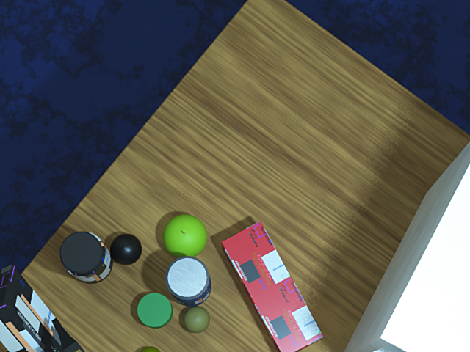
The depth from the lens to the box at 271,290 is 169 centimeters.
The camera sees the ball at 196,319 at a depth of 172 centimeters.
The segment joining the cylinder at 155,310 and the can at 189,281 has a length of 11 centimeters.
